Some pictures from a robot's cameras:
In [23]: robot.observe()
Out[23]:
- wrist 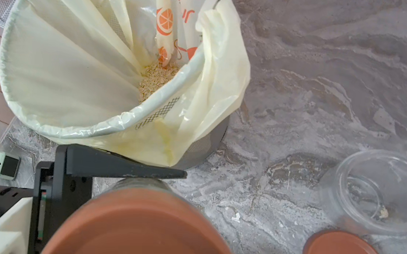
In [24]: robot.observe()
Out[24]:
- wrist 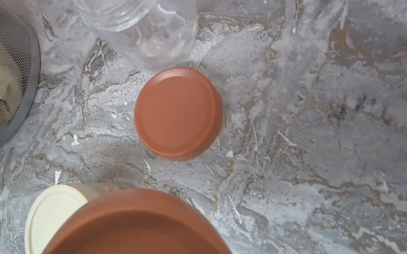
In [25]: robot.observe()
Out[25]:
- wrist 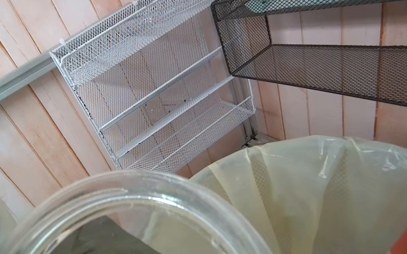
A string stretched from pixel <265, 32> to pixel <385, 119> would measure 25.3 cm.
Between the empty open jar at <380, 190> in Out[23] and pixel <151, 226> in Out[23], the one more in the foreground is pixel <151, 226> in Out[23].
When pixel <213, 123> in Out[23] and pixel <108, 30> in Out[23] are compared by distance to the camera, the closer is pixel <213, 123> in Out[23].
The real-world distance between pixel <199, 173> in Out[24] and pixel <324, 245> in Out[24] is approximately 10.4 cm.
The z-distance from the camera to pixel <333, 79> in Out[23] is 46.2 cm.
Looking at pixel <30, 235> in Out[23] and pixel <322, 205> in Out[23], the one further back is pixel <322, 205> in Out[23].
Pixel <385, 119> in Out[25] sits 52.6 cm from the camera.
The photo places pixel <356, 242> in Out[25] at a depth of 25.4 cm.
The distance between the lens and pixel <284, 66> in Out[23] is 48.3 cm.
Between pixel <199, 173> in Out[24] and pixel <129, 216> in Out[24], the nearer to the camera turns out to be pixel <129, 216> in Out[24].
